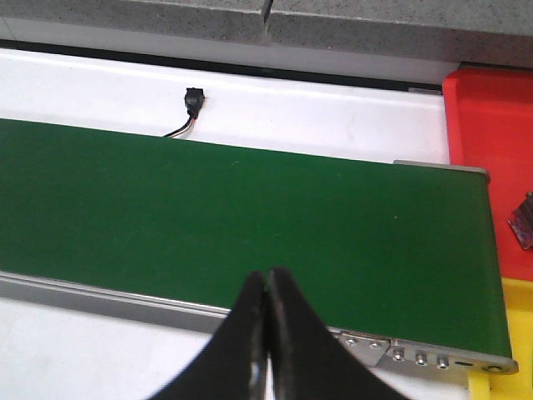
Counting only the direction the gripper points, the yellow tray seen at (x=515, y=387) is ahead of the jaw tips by 5.7 inches.
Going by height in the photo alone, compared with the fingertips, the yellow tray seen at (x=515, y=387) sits lower.
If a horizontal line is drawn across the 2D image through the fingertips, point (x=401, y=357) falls below it.
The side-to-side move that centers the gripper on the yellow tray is 7.4 inches to the right.
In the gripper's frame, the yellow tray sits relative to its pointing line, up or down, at 7.1 inches down.
